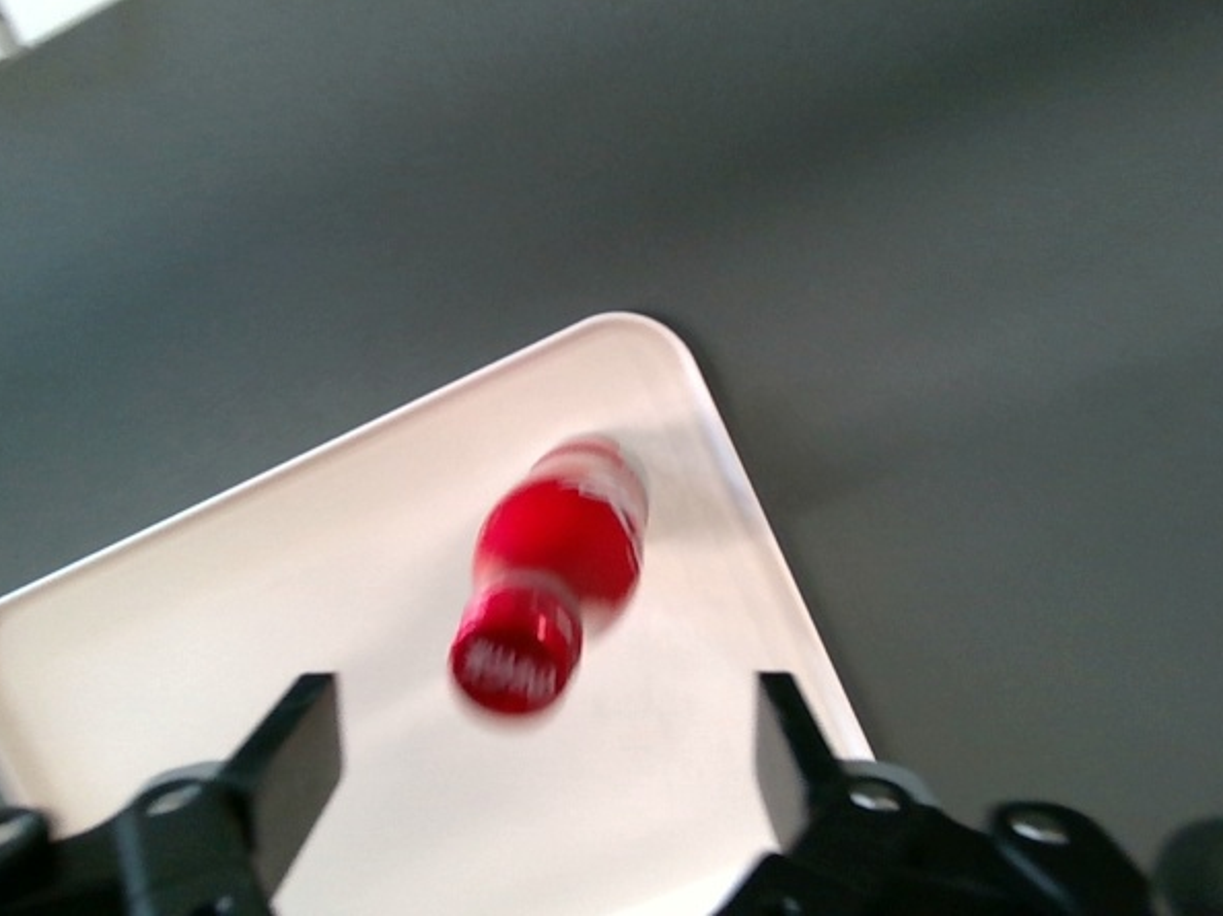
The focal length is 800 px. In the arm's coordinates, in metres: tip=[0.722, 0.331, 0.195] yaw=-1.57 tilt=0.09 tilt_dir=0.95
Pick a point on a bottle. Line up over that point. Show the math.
Bottle: at (536, 585)
Going straight down, the gripper lands at: (560, 627)
Gap right in the picture ≈ -0.008 m
Gap up in the picture ≈ 0.007 m
Picture right, in the arm's axes = (cos(yaw), sin(yaw)) = (cos(-1.57), sin(-1.57)) = (0.001, -1.000)
Picture up, in the arm's axes = (-sin(yaw), cos(yaw)) = (1.000, 0.001)
Move = gap right × picture right + gap up × picture up = -0.008 × (0.001, -1.000) + 0.007 × (1.000, 0.001) = (0.007, 0.008) m
Goal = tip + move = (0.722, 0.331) + (0.007, 0.008) = (0.729, 0.339) m
Distance to move = √(0.007² + 0.008²) = 0.011 m
Lined up before moving (within 0.02 m)? 0.011 < 0.02, so yes
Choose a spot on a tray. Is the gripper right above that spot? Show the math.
Tray: at (229, 606)
Going straight down, the gripper lands at: (560, 627)
Gap right in the picture ≈ -0.171 m
Gap up in the picture ≈ -0.044 m (measured in the arm's xy plane; from this camera angle, the point appears above the landing spot)
Picture right, in the arm's axes = (cos(yaw), sin(yaw)) = (cos(-1.57), sin(-1.57)) = (0.001, -1.000)
Picture up, in the arm's axes = (-sin(yaw), cos(yaw)) = (1.000, 0.001)
Move = gap right × picture right + gap up × picture up = -0.171 × (0.001, -1.000) + (-0.044) × (1.000, 0.001) = (-0.044, 0.171) m
Goal = tip + move = (0.722, 0.331) + (-0.044, 0.171) = (0.678, 0.502) m
Distance to move = √((-0.044)² + 0.171²) = 0.177 m
Lined up (within 0.02 m)? 0.177 ≥ 0.02, so no
